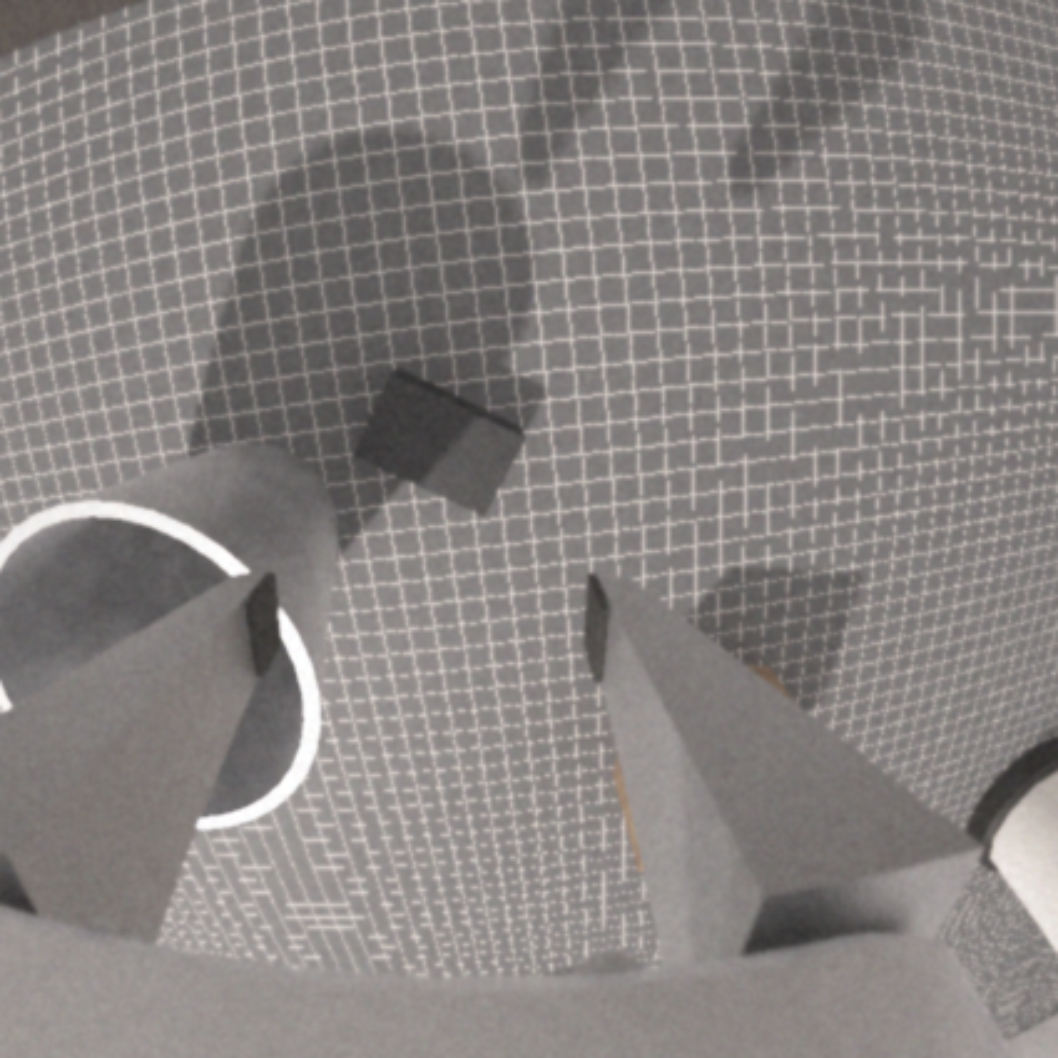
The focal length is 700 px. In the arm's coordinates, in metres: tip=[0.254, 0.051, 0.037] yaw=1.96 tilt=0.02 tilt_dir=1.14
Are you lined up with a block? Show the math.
Block: pixel (439, 441)
Going straight down, the gripper lands at: (445, 465)
Offset right in the picture ≈ -0.002 m
Offset up in the picture ≈ 0.008 m
Picture right, in the arm's axes = (cos(yaw), sin(yaw)) = (cos(1.96), sin(1.96)) = (-0.379, 0.925)
Picture up, in the arm's axes = (-sin(yaw), cos(yaw)) = (-0.925, -0.379)
Move = offset right × picture right + offset up × picture up = -0.002 × (-0.379, 0.925) + 0.008 × (-0.925, -0.379) = (-0.007, -0.005) m
Target = tip + move = (0.254, 0.051) + (-0.007, -0.005) = (0.247, 0.046) m
Distance to move = √((-0.007)² + (-0.005)²) = 0.009 m
Lined up (within 0.02 m)? 0.009 < 0.02, so yes
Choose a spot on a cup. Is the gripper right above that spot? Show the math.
Cup: pixel (150, 573)
Going straight down, the gripper lands at: (445, 465)
Offset right in the picture ≈ -0.099 m
Offset up in the picture ≈ -0.033 m
Picture right, in the arm's axes = (cos(yaw), sin(yaw)) = (cos(1.96), sin(1.96)) = (-0.379, 0.925)
Picture up, in the arm's axes = (-sin(yaw), cos(yaw)) = (-0.925, -0.379)
Move = offset right × picture right + offset up × picture up = -0.099 × (-0.379, 0.925) + (-0.033) × (-0.925, -0.379) = (0.068, -0.079) m
Target = tip + move = (0.254, 0.051) + (0.068, -0.079) = (0.322, -0.028) m
Distance to move = √(0.068² + (-0.079)²) = 0.104 m
Lined up (within 0.02 m)? 0.104 ≥ 0.02, so no
